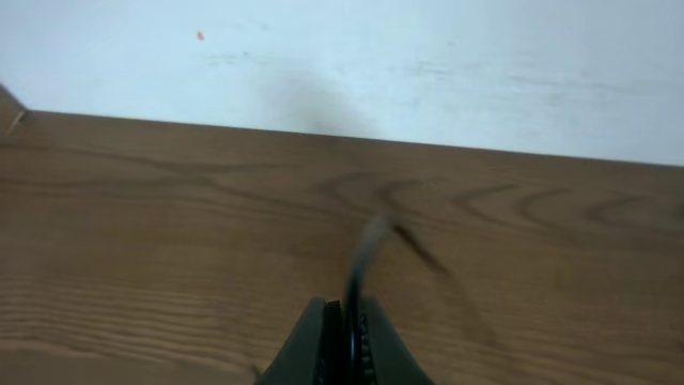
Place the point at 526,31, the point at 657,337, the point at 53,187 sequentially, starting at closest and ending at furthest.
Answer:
the point at 526,31 < the point at 657,337 < the point at 53,187

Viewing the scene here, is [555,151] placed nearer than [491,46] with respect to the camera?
No

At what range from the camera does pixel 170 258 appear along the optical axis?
1.489 ft

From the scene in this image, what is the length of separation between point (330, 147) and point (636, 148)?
0.479 metres

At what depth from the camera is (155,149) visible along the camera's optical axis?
1.789 feet

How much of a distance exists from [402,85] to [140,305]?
17.17 inches

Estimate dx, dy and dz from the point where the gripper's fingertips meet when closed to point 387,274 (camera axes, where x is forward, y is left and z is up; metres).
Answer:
(0.358, -0.057, -0.072)

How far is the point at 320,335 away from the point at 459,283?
1.371ft

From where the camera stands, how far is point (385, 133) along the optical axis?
1.817 ft

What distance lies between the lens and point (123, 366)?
0.387 metres

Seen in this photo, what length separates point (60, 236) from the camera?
465 millimetres

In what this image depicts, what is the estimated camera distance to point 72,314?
41.4 cm

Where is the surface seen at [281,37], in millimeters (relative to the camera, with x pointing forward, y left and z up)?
(421, 77, 189)

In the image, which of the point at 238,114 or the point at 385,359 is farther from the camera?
the point at 238,114

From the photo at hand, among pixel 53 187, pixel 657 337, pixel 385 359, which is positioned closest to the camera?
pixel 385 359

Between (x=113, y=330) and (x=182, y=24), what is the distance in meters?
0.375

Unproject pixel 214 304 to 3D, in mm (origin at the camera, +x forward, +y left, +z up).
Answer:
(426, 160, -137)

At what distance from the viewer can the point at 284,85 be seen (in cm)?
48.5

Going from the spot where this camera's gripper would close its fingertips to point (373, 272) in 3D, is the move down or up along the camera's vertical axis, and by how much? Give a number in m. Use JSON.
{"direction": "down", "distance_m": 0.070}

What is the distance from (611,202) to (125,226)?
711mm

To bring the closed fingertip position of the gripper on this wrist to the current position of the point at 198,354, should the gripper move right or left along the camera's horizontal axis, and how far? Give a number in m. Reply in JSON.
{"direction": "left", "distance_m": 0.167}

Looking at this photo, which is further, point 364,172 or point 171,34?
point 364,172

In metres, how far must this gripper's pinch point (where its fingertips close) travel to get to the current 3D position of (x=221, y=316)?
0.375

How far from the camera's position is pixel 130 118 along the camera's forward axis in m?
0.573

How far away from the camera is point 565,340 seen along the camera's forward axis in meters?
0.417

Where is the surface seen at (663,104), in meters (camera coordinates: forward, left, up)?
(0.461, -0.427, 0.119)

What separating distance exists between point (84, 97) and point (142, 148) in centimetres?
11.8
